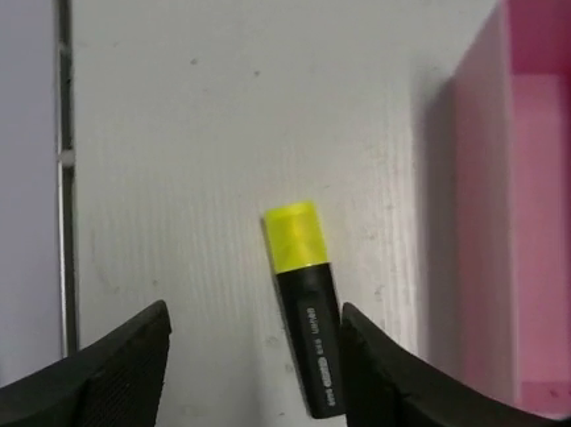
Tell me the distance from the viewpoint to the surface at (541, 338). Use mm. 255
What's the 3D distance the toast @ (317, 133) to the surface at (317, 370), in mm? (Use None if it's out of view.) None
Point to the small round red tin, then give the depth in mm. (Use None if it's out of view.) None
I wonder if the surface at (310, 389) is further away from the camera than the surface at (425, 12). no
